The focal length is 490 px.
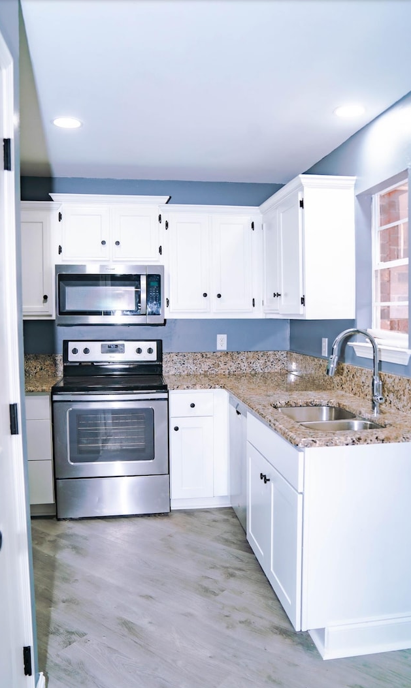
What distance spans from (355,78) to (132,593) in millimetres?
2570

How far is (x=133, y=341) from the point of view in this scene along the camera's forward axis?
12.1ft

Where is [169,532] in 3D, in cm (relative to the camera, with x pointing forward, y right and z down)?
(301, -22, 116)

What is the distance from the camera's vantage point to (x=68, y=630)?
6.82 feet

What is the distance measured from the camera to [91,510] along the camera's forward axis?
10.4 feet

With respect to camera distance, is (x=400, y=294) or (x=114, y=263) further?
(x=114, y=263)

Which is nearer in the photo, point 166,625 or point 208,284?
point 166,625

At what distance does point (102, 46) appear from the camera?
6.04 feet

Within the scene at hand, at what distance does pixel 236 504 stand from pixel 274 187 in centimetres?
242

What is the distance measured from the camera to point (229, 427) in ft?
10.7

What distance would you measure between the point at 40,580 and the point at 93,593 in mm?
307

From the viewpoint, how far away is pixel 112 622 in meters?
2.14

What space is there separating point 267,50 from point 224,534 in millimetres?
2547

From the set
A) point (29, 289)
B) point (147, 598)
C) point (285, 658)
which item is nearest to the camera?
point (285, 658)

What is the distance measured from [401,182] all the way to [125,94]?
55.2 inches

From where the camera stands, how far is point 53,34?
1769 millimetres

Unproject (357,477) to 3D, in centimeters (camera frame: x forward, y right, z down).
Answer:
(187, 58, 51)

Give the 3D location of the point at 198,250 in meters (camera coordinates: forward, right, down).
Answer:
(3.54, -0.05, -0.68)

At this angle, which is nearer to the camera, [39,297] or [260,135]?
[260,135]

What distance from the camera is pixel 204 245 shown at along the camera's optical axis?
3.55 meters

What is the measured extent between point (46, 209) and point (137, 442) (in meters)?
1.72

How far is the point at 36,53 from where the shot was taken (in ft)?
6.19

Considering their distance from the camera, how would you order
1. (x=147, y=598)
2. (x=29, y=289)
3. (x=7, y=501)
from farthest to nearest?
(x=29, y=289), (x=147, y=598), (x=7, y=501)
